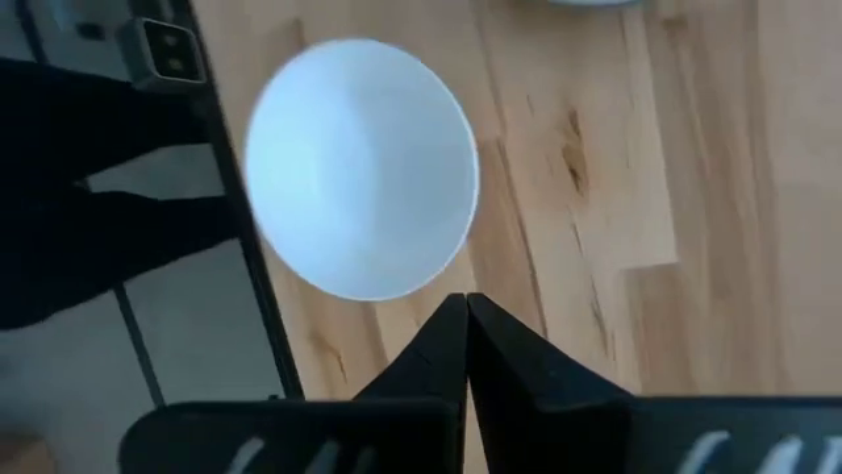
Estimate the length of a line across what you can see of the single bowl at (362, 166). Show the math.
Real span ~ 15.9 cm
Edges: (361, 38), (361, 300)
Span in the image = 300 - 38 = 262 px
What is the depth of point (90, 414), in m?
1.855
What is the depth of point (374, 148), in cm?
30.2
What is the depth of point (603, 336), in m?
0.296
